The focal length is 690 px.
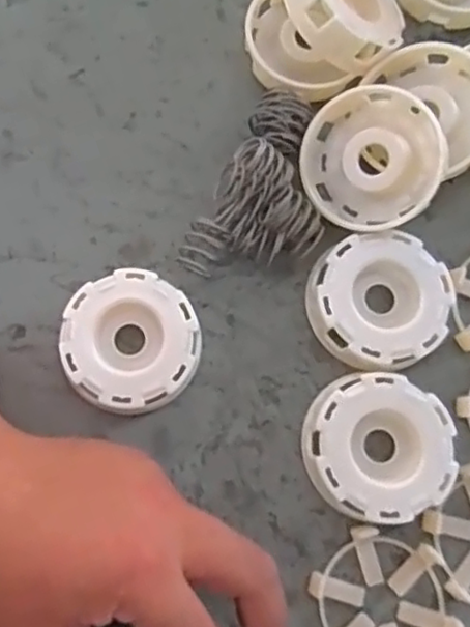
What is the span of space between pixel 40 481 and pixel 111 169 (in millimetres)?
164

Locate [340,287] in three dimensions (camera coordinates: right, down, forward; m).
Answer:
(0.049, -0.013, 0.334)

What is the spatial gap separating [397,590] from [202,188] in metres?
0.210

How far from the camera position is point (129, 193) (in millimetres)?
351

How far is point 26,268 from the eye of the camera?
1.114ft

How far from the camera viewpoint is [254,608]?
11.12 inches

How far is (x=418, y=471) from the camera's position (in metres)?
0.323

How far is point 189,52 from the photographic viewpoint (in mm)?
369

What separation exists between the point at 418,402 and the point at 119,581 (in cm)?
15.6

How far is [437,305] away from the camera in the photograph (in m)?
0.336

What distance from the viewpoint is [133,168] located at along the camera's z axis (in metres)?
0.353

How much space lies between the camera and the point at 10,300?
33.6cm

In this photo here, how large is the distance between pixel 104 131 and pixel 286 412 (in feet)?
0.566

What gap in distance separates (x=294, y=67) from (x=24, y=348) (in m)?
0.208

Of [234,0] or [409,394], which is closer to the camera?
[409,394]

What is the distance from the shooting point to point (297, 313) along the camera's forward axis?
350 mm

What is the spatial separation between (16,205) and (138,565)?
190 millimetres

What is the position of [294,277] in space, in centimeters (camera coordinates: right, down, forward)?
(2.9, -1.9, 35.1)

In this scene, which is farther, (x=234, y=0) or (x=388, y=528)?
(x=234, y=0)

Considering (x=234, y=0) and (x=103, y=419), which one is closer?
(x=103, y=419)

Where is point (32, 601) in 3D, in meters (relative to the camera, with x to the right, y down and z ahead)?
(-0.072, 0.101, 0.247)
